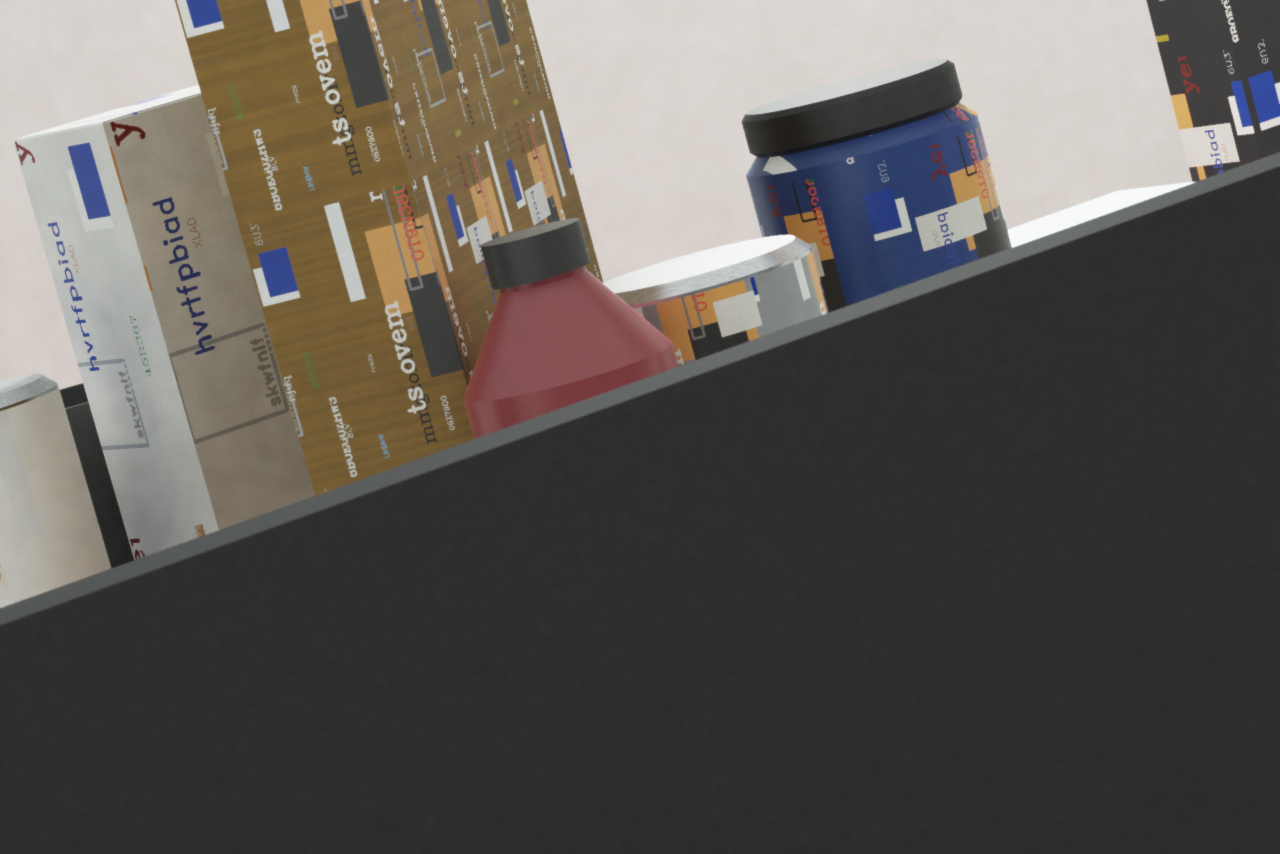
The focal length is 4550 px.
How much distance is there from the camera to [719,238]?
4.901m

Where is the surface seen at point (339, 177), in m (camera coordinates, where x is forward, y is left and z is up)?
(1.344, 0.089, 0.074)

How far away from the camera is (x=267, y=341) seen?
148.9 cm

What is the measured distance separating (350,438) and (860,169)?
0.226 meters

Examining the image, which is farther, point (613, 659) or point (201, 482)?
point (201, 482)

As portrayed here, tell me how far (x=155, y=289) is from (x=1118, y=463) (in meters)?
0.585

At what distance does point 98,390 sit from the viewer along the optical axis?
151.9 centimetres

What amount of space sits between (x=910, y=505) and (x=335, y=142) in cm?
46.2

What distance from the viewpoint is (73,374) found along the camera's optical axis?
530.4 cm

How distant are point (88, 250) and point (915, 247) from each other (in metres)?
0.272

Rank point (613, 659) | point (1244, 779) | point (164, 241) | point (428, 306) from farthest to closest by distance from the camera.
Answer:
point (164, 241)
point (428, 306)
point (1244, 779)
point (613, 659)

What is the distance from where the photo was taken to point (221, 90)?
1346 millimetres

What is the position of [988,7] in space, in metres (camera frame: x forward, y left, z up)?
(4.704, -0.360, 0.434)

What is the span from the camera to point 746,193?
487.4 centimetres

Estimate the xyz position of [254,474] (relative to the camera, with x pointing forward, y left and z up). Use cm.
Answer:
(148.5, 12.6, -1.5)

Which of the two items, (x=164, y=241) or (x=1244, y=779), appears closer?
(x=1244, y=779)

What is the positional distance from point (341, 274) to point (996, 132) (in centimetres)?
342.5

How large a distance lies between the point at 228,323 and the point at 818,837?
0.617 m

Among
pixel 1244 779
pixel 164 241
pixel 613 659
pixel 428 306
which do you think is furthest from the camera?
pixel 164 241

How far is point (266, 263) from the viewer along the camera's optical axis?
1.353m

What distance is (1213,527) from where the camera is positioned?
37.67 inches

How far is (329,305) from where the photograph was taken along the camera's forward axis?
1.352 meters
